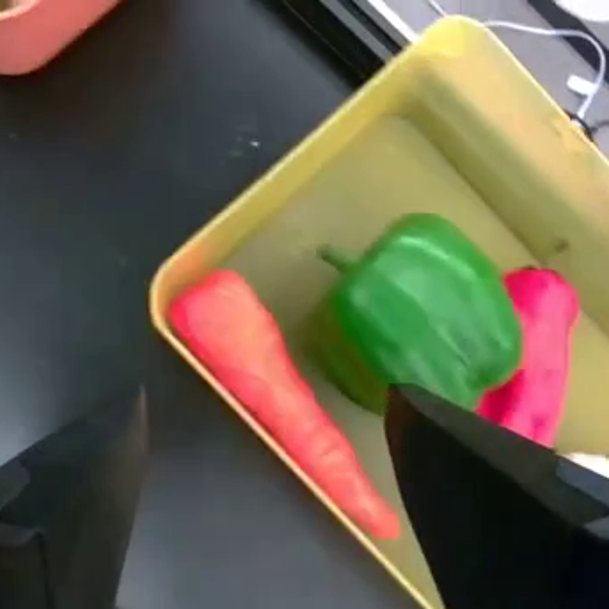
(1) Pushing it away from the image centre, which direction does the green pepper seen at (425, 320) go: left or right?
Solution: Right
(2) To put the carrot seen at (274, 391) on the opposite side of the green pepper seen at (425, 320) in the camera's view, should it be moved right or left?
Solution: Right
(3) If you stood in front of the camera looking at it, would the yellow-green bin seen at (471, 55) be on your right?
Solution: No
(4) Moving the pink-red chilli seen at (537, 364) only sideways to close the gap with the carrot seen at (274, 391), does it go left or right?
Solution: Left
